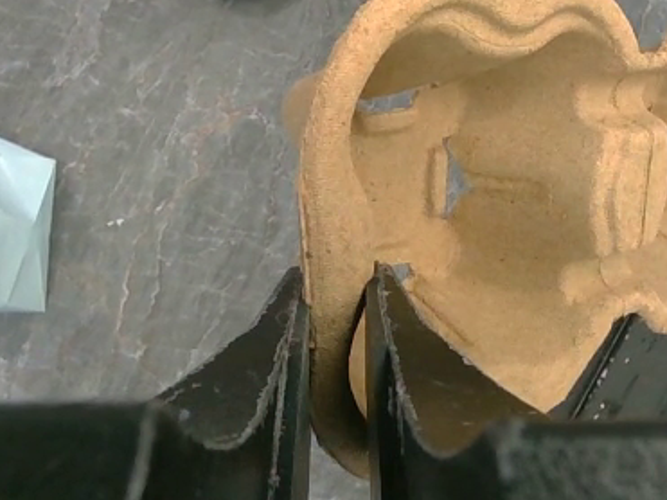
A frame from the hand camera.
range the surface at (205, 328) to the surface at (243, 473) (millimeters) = 452
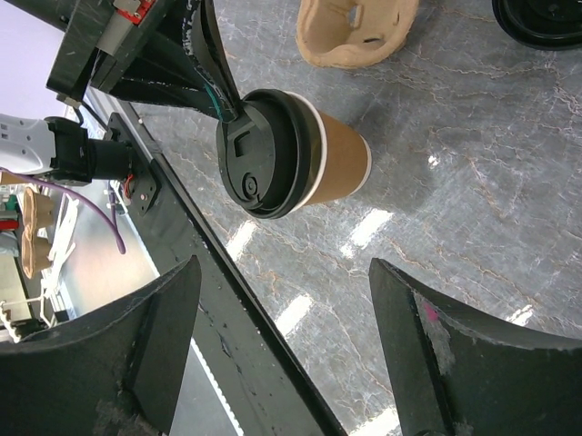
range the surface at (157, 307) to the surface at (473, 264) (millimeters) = 235
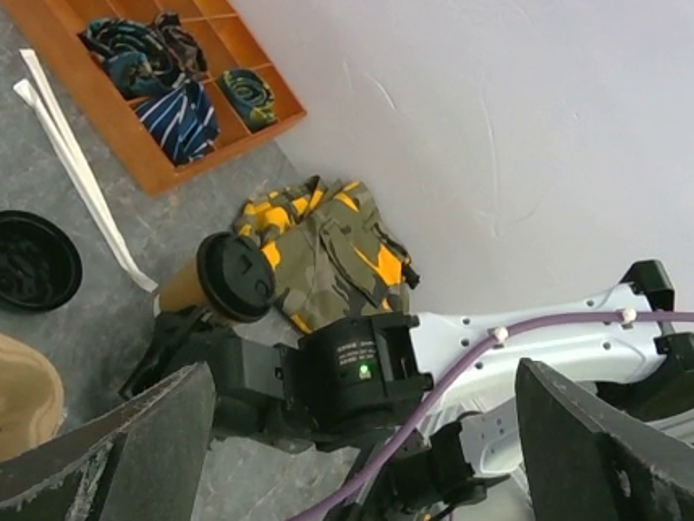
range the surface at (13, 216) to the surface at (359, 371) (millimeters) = 325
